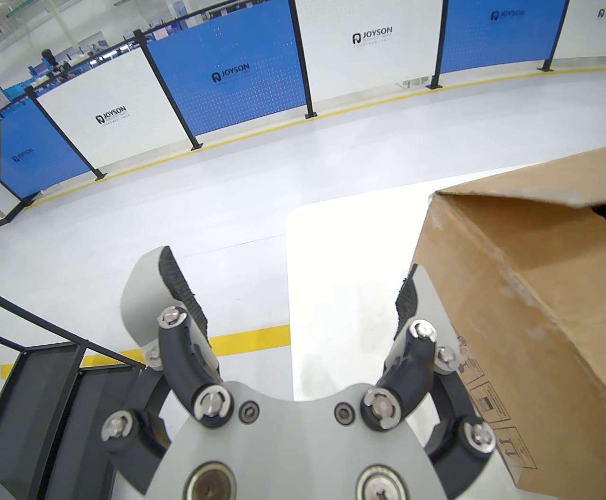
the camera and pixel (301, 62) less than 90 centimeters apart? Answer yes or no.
No
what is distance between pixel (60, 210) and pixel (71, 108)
1124 millimeters
